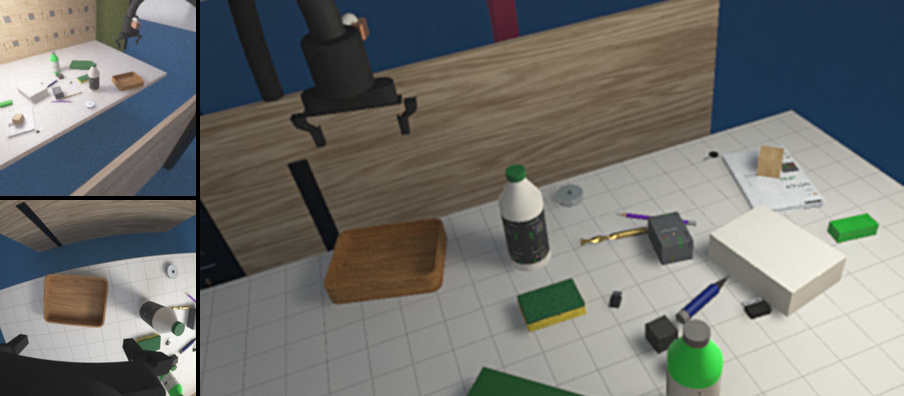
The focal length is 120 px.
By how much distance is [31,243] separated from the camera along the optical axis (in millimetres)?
710

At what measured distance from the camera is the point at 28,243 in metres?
0.71

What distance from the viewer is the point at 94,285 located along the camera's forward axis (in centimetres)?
37.2

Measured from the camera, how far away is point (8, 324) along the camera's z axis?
379 mm

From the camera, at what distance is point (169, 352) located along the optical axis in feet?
1.39

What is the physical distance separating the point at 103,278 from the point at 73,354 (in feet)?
0.93

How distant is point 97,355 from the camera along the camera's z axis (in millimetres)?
408

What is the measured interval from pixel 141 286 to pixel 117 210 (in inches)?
18.26

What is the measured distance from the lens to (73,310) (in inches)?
14.93

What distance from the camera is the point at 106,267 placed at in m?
0.37

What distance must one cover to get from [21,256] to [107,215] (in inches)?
33.91

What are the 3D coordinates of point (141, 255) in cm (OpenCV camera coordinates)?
(38.5, -37.6, 100.8)

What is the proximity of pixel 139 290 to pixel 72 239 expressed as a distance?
28.82 inches

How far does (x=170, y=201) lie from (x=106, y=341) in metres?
0.76

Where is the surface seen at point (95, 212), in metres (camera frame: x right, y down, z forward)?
(-0.005, -0.448, 0.541)

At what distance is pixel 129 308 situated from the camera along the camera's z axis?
39.0 centimetres

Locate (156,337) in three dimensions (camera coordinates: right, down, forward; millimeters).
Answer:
(207, 136, 384)
